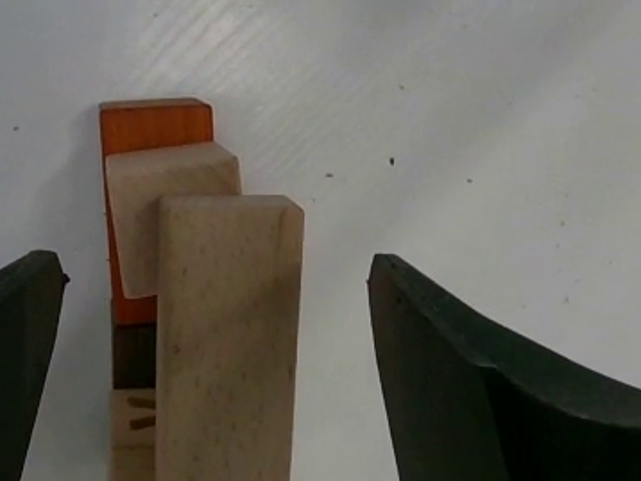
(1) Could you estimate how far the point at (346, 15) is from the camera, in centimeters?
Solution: 21.5 cm
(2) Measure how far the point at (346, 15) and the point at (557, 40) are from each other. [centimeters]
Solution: 7.4 cm
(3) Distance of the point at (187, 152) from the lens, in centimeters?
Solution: 16.9 cm
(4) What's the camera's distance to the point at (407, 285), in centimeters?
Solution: 12.6 cm
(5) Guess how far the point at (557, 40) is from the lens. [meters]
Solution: 0.238 m
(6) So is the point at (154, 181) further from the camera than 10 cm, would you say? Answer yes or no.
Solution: yes
